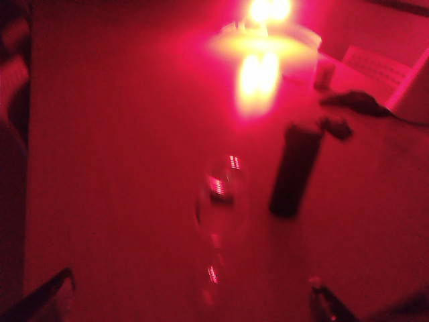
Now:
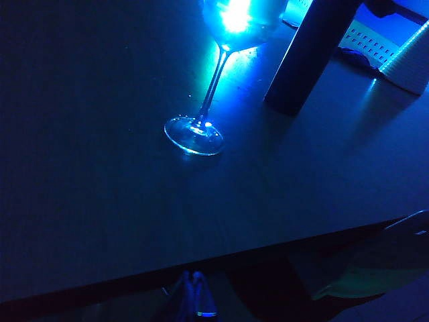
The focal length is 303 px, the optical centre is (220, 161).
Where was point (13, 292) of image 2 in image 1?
out of view
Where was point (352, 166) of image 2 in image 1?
[353, 270]
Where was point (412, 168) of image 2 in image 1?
[412, 251]
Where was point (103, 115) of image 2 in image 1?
[156, 282]
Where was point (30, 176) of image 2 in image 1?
out of view
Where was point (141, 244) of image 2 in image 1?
out of view
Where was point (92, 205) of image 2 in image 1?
out of view
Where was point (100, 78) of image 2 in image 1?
[149, 242]
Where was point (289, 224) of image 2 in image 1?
out of view
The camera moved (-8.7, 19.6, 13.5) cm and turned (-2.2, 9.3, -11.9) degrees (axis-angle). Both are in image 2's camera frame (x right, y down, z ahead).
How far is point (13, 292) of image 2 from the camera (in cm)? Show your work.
Match in image 1: out of view, so can't triangulate
Estimated depth ≈ 18.2 cm
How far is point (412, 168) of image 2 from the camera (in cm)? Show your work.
Match in image 1: (412, 251)
Lens distortion: small
Corrected for the turn = (412, 251) rotated by (2.2, -9.3, 11.9) degrees = (329, 262)
Parallax in y = 262 − 168 = 94 px
Pixels from centre = 262 − 161 = 101 px
Depth = (focal length × move down − pixels from centre × move ahead) ÷ parallax = (303 × 19.6 − 101 × 13.5) ÷ 94 = (5938.8 − 1363.5) ÷ 94 = 4575.3 ÷ 94 = 48.7 cm
